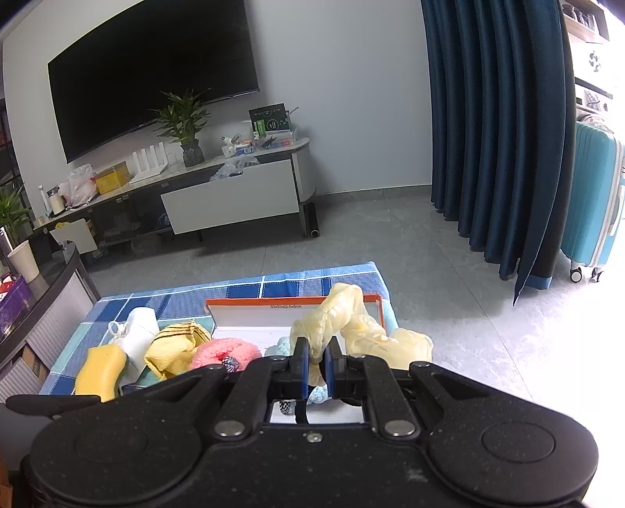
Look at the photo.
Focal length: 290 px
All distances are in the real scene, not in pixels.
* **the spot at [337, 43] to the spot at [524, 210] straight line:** 1205 millimetres
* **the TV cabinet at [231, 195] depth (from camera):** 1167 millimetres
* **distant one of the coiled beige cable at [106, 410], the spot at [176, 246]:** not found
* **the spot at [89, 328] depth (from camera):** 435 millimetres
